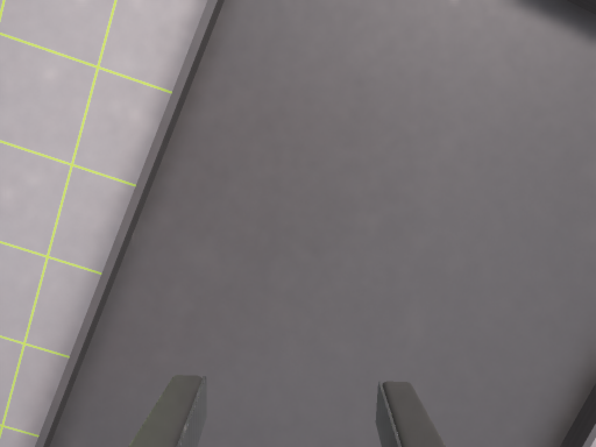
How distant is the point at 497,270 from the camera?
0.175 metres

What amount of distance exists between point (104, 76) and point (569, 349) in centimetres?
18.7

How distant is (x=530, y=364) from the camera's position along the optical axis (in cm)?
18.2

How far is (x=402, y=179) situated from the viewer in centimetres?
17.0

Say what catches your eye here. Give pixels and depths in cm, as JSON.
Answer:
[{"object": "tray", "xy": [357, 231], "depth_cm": 17.2}]

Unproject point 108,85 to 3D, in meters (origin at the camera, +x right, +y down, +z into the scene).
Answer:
(-0.062, -0.045, 0.165)

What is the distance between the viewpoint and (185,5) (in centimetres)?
16.2

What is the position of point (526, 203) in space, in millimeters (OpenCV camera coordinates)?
(78, -7, 172)

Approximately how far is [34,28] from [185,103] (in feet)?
0.176

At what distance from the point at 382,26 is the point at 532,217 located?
8.2cm

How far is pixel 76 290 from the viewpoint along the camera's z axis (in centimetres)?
17.6

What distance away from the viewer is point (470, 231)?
0.173m

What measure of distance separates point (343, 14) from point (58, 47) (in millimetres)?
93

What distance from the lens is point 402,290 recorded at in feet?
0.577

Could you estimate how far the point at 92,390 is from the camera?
7.07 inches
